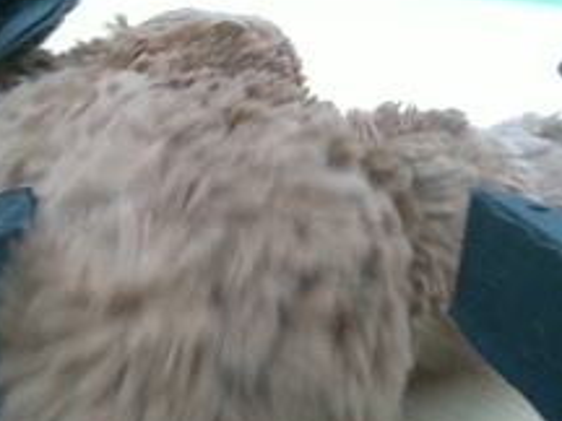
The camera is separated from pixel (441, 370) by eight inches.
Measured from the camera, pixel (362, 40) is seventeen inches away.
The camera's distance to pixel (396, 19) comes out to eighteen inches.
